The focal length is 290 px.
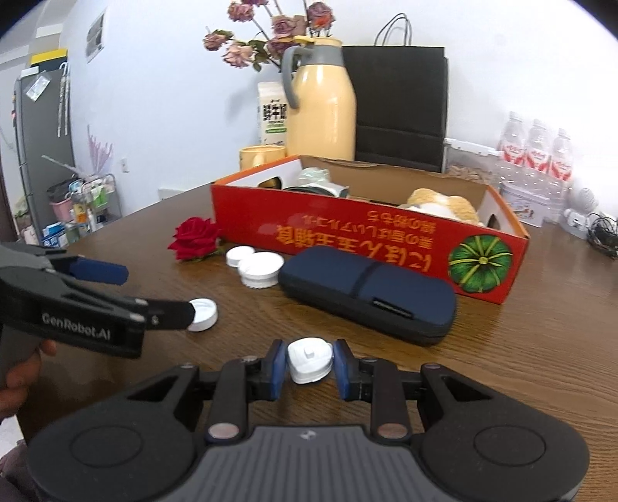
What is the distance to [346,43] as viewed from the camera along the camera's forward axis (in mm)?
556

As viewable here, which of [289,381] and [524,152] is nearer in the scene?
[289,381]

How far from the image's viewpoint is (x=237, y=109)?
2.693 feet

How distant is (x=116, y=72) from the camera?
1.02 meters

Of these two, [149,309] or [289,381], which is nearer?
[149,309]

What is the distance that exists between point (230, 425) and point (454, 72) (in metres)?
0.75

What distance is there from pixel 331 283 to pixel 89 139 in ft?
7.53

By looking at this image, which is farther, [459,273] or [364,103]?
[364,103]

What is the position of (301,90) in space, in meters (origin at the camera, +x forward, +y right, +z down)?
(0.446, -0.014, -0.345)

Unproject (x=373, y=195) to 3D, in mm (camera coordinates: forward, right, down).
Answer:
(455, 106, -137)

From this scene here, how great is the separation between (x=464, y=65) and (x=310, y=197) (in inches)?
22.97

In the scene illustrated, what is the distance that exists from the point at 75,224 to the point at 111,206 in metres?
0.38

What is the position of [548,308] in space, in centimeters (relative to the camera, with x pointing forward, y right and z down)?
(22.3, 25.0, 3.1)

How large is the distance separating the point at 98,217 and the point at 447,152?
1858 millimetres

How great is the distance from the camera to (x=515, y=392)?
148mm

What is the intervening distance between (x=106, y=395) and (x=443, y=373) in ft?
0.64

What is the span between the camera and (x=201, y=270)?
0.28m

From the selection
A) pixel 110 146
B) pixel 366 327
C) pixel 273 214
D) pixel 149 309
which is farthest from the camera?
pixel 110 146

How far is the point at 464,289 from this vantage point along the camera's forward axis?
23.8 cm

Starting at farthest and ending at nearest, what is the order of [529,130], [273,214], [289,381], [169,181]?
[169,181] > [529,130] > [273,214] > [289,381]

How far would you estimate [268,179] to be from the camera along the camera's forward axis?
15.52 inches

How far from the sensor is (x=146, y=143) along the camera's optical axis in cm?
113.9

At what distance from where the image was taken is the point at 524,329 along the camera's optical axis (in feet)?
0.66
